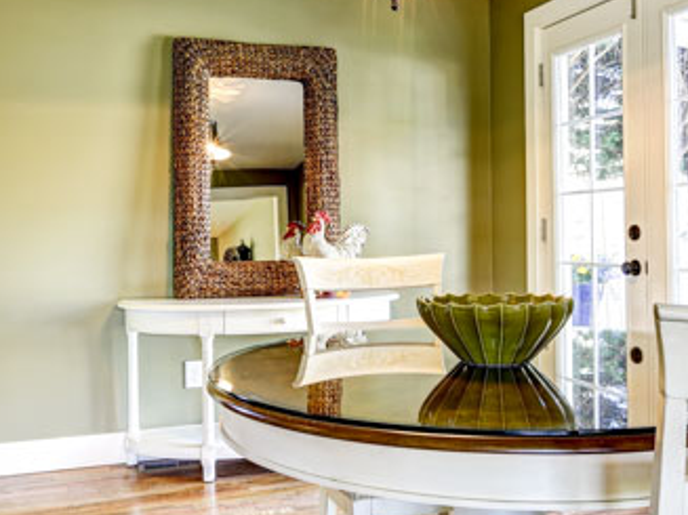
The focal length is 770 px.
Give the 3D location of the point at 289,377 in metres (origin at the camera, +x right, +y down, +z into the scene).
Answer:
(-0.10, 0.23, 1.53)

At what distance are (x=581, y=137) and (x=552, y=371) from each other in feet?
6.36

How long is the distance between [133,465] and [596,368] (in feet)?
6.74

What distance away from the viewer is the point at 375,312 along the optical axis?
347 cm

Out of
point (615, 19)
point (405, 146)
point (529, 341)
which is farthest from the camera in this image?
point (405, 146)

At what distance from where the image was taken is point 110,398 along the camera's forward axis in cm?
357

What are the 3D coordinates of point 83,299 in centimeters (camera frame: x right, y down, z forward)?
(-117, 18, 354)

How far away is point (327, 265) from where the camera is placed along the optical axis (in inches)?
79.3

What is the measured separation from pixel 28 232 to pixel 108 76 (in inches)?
30.8

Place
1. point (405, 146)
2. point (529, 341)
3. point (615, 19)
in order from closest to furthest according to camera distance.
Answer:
point (529, 341), point (615, 19), point (405, 146)

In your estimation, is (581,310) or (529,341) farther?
(581,310)

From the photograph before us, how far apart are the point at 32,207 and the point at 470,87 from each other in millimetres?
2268

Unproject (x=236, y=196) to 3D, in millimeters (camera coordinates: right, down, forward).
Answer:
(-502, -297, 3679)

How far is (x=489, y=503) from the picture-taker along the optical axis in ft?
3.58

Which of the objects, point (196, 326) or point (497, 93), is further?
point (497, 93)

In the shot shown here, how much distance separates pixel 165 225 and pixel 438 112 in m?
1.54

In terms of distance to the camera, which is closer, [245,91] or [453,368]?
[453,368]

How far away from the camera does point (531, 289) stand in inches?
150

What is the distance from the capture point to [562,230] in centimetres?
361

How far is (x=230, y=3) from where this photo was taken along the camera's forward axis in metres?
3.69

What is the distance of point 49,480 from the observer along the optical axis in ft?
11.0

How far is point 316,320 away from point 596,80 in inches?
81.3

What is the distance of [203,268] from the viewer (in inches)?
141
